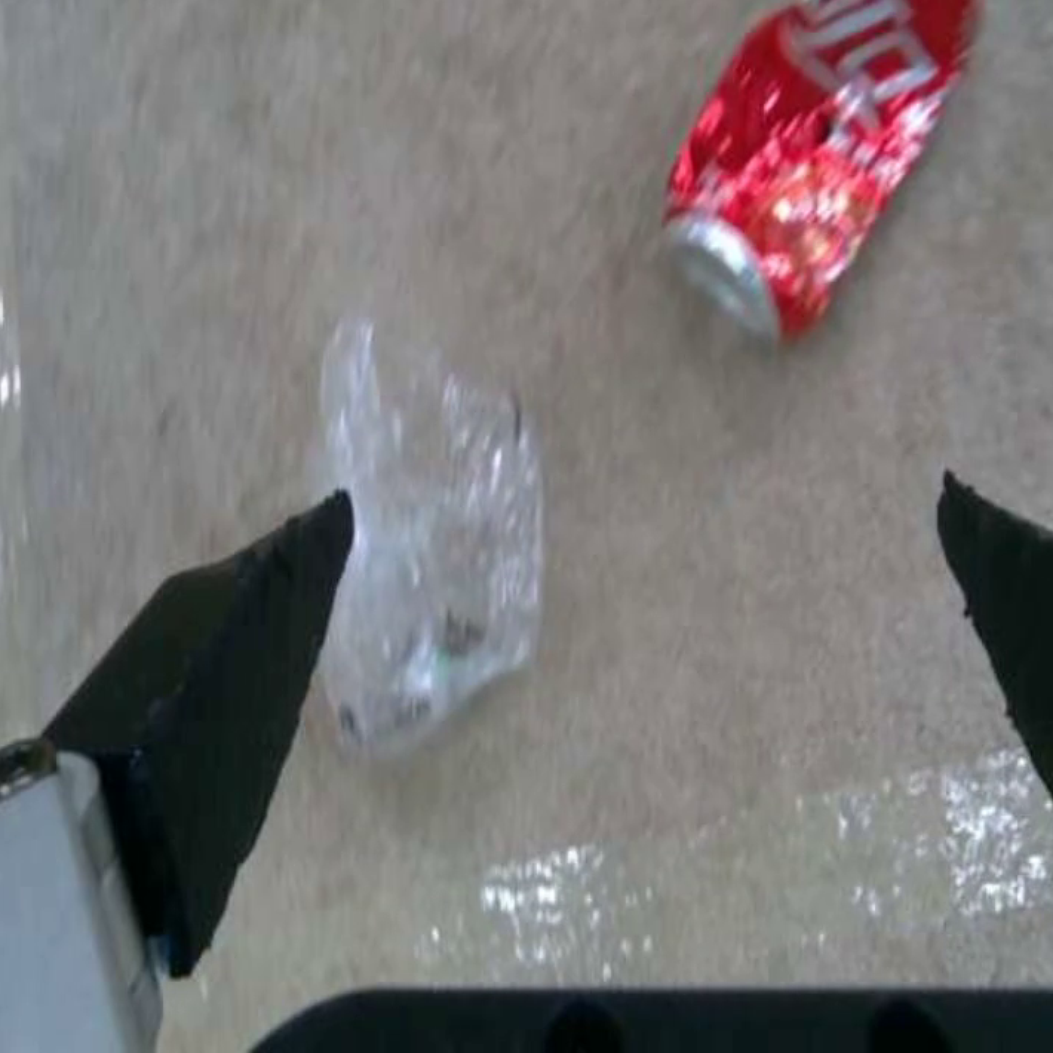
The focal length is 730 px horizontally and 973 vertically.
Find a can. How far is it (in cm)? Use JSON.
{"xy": [813, 150], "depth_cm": 26.3}
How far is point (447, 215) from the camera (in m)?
0.34
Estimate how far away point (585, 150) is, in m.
0.33
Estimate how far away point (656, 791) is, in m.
0.29
